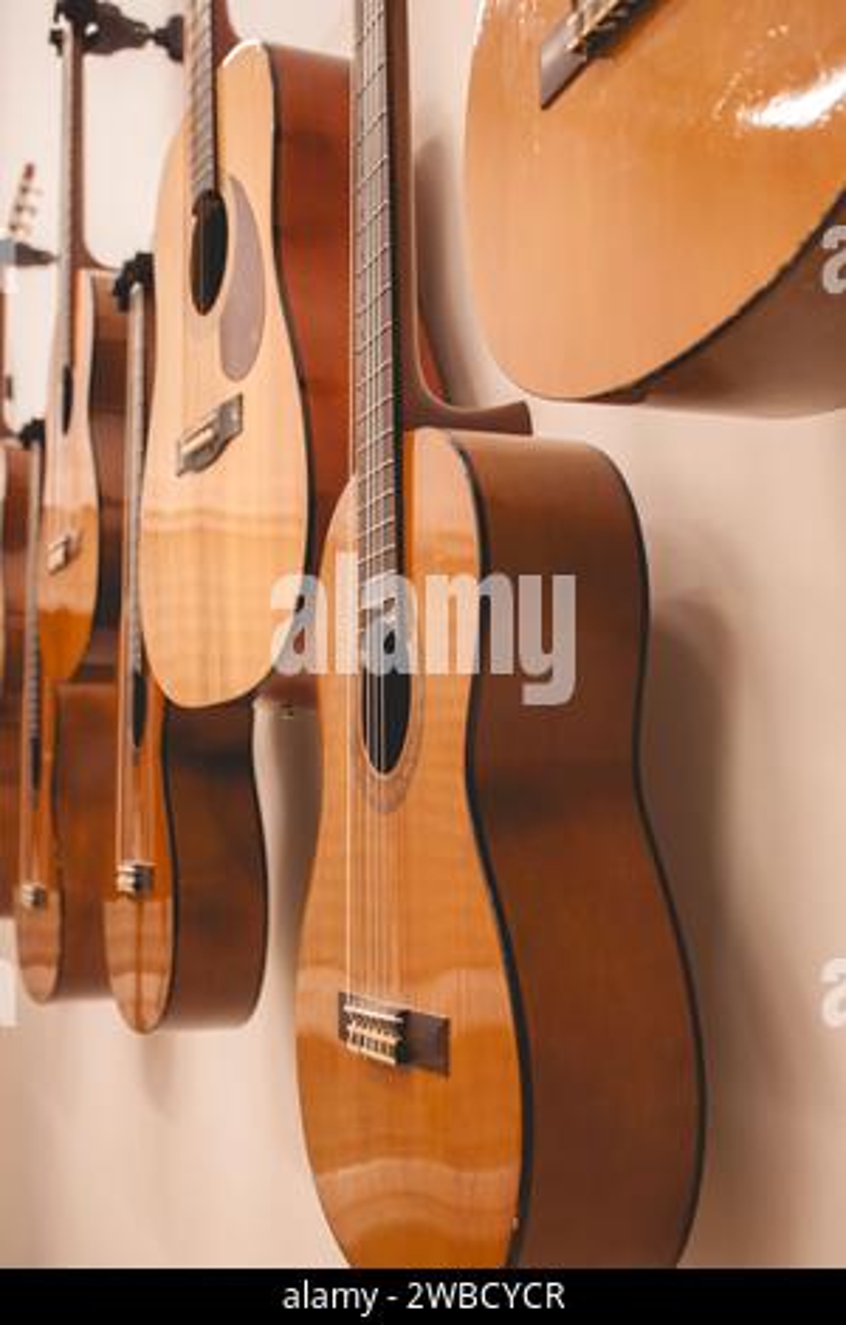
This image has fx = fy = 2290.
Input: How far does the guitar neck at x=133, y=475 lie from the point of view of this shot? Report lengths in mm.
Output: 2562 millimeters
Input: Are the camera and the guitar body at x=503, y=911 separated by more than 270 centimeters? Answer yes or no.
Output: no
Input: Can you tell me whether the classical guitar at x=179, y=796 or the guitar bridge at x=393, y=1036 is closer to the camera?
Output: the guitar bridge
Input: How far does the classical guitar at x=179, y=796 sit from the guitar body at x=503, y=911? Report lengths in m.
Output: 0.892 meters
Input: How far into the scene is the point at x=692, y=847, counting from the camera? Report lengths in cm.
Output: 170.5 centimeters
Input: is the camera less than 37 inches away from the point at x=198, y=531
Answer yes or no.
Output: no
